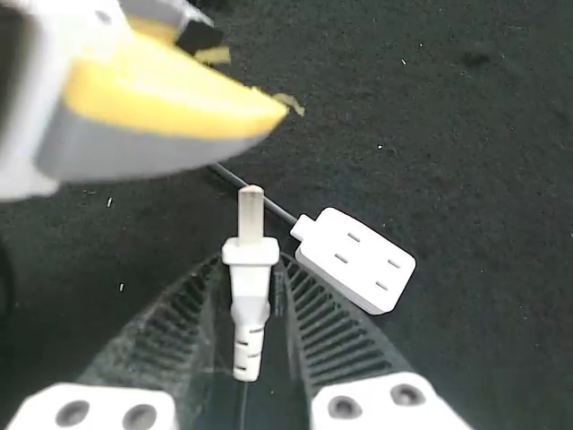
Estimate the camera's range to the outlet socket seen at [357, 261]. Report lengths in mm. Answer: around 181 millimeters
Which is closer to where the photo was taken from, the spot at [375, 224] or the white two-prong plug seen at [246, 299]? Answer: the white two-prong plug seen at [246, 299]
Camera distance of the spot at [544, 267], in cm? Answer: around 22 centimeters
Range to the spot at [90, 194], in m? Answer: around 0.19 meters
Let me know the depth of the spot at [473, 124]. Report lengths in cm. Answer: around 24 centimeters
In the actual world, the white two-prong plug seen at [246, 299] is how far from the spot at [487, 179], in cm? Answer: around 18 centimeters
